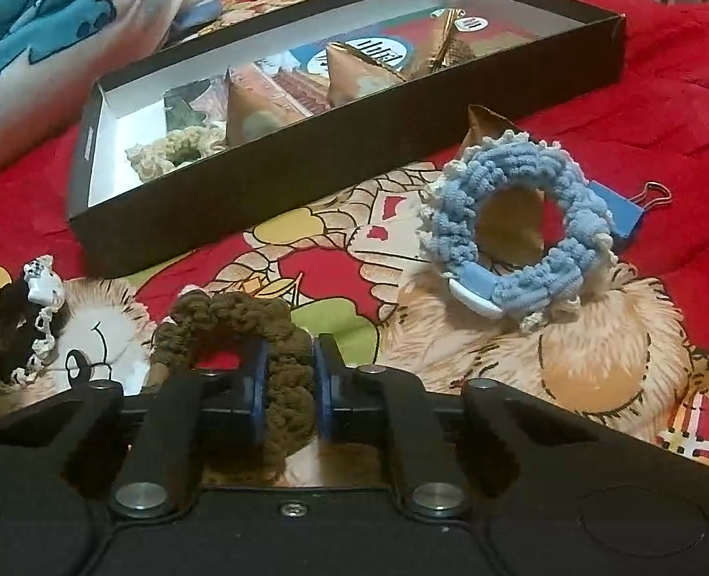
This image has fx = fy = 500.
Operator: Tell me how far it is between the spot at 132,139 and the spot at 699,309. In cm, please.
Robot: roughly 34.2 centimetres
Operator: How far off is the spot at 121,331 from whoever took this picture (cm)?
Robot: roughly 19.3 centimetres
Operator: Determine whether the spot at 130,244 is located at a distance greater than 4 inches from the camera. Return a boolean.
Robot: true
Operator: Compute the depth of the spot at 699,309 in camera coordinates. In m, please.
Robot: roughly 0.136 metres
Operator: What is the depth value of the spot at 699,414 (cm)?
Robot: roughly 11.7 centimetres
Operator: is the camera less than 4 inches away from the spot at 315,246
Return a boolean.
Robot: false
